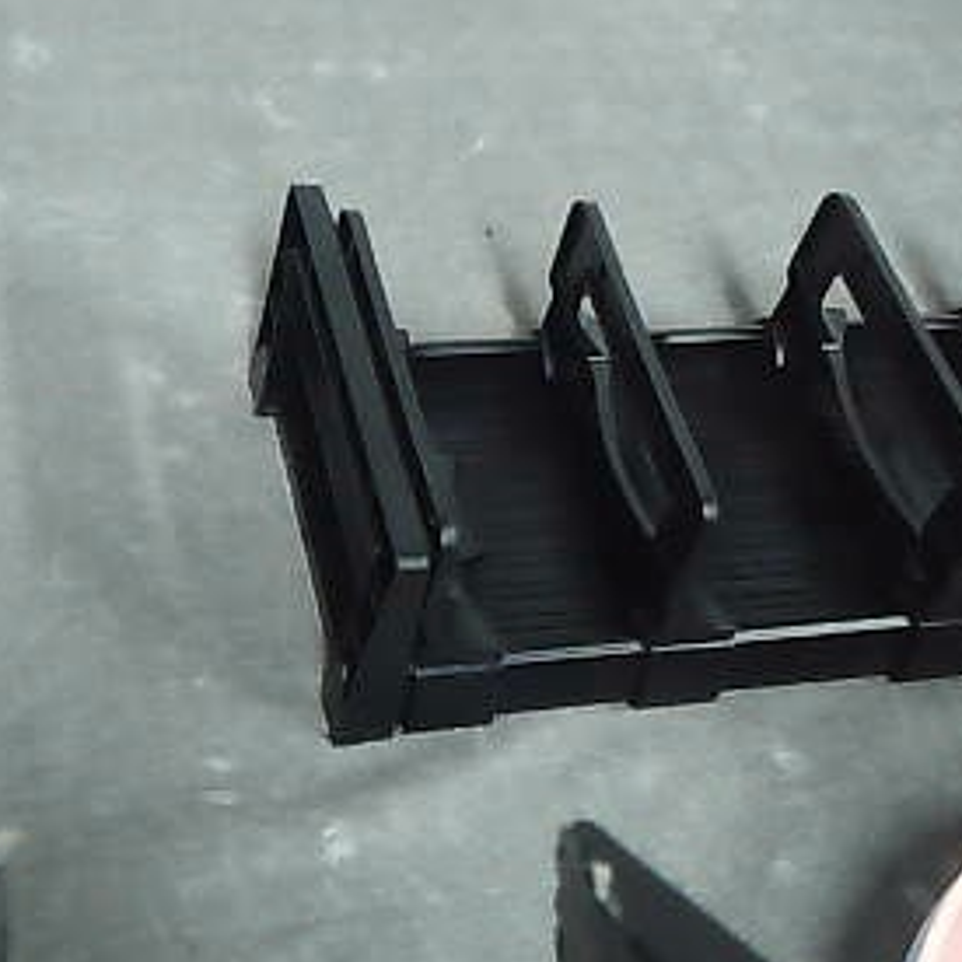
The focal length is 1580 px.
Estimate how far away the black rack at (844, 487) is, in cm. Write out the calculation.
True size ≈ 12.8 cm
Edges: (814, 223), (816, 678)
Size in pixels = √((816 − 814)² + (678 − 223)²) = 455 px
Distance = focal length × true size ÷ size in pixels = 1580 × 12.8 ÷ 455 = 44.4 cm
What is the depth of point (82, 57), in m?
0.55
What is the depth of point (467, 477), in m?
0.45
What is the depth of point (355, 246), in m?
0.40
